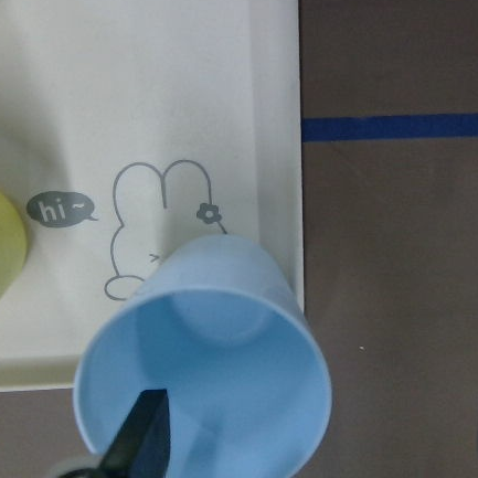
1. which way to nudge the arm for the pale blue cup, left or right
left
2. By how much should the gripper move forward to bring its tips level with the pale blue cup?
roughly 0.078 meters
